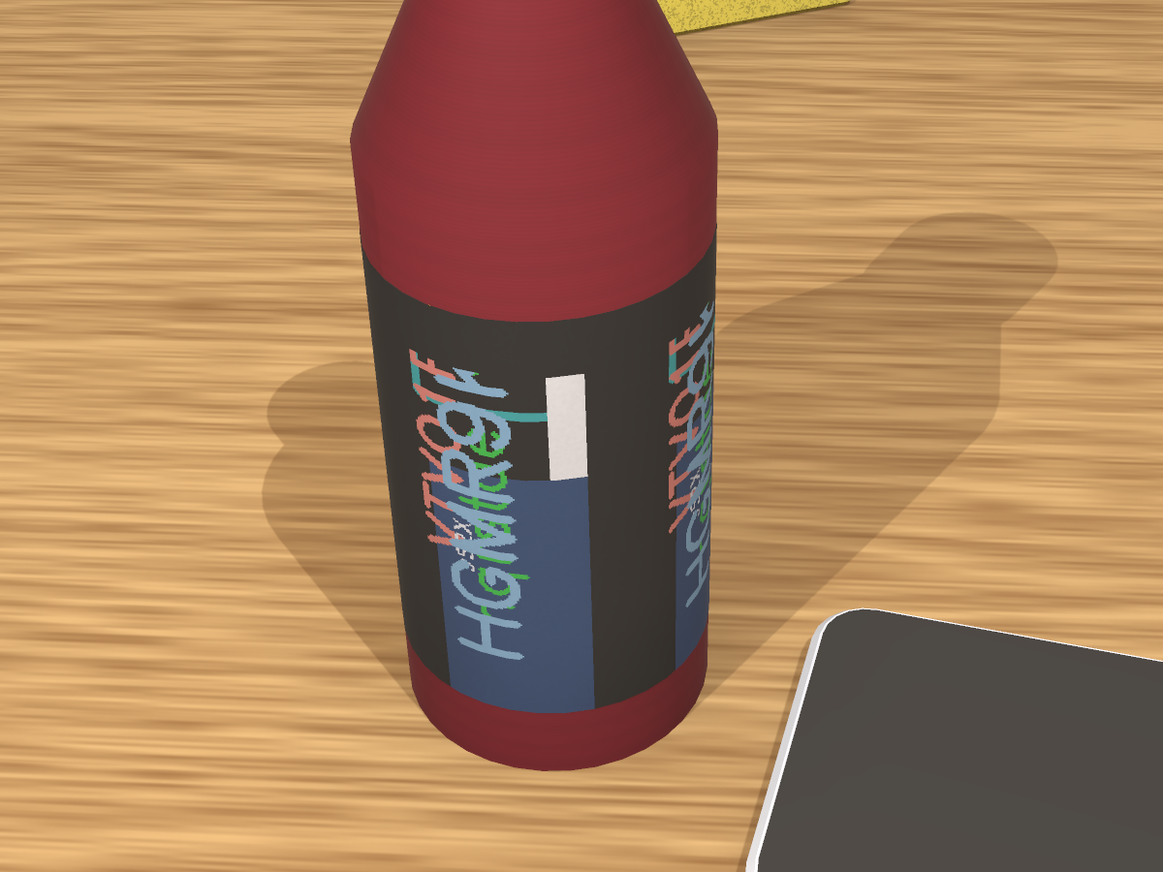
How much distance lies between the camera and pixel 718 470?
1.363 feet

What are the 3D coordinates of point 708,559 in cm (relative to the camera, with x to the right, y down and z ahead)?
(2.3, 2.2, 35.1)

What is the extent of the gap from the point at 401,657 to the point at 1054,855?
0.126m

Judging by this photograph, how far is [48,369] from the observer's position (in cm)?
44.9

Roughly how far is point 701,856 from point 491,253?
0.380 ft

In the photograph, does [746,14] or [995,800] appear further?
[746,14]

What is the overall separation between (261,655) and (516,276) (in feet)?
0.404

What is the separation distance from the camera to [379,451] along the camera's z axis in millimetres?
423

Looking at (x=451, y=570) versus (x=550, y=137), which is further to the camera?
(x=451, y=570)

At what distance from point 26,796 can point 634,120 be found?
0.167 meters

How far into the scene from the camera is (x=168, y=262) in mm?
483

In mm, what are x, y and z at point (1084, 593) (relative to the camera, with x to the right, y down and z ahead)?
(98, 31, 383)

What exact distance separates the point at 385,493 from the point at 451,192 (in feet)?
0.463

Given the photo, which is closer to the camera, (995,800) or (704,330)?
(704,330)

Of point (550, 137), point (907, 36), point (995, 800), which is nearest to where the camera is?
point (550, 137)

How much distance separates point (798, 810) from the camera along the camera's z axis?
0.332 m

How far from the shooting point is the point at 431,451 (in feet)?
1.027

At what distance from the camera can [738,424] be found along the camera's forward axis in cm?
42.7

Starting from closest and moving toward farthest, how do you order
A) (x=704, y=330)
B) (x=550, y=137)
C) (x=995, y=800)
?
(x=550, y=137), (x=704, y=330), (x=995, y=800)

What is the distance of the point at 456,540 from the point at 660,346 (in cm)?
4.9

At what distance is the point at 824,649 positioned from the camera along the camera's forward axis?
1.186 ft

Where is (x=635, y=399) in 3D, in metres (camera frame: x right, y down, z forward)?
(0.008, -0.006, 0.304)

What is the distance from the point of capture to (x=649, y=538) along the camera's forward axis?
1.062 ft
